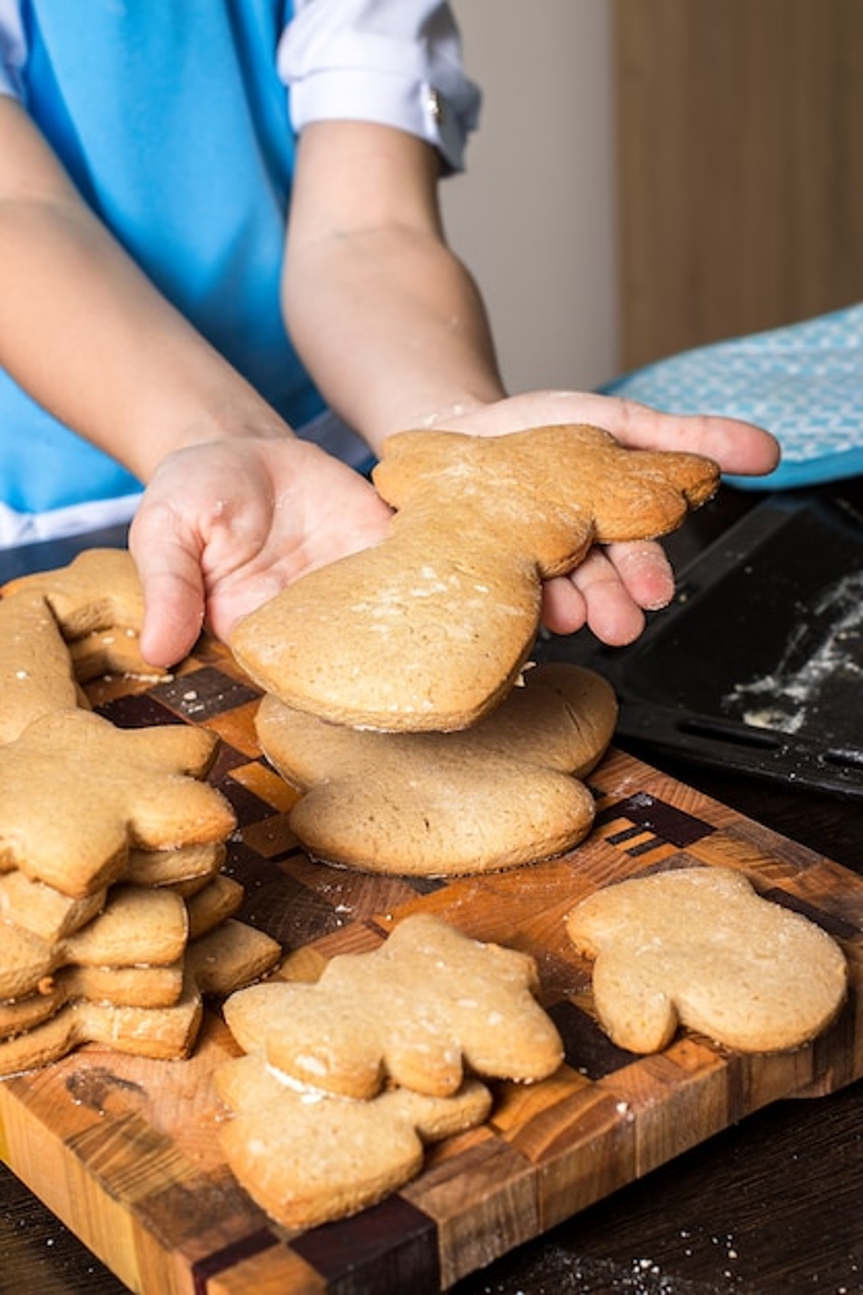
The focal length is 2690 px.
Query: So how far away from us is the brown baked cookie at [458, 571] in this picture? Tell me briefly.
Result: Measured from the camera, the brown baked cookie at [458, 571] is 697 mm away.
